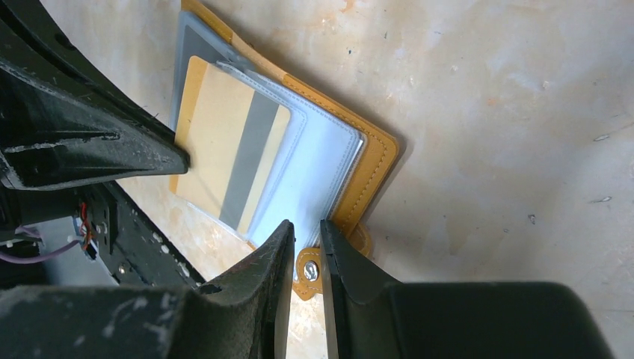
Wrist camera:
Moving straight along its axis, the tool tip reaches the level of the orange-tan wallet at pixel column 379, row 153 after 1.0 centimeters.
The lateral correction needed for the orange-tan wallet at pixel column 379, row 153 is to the right.
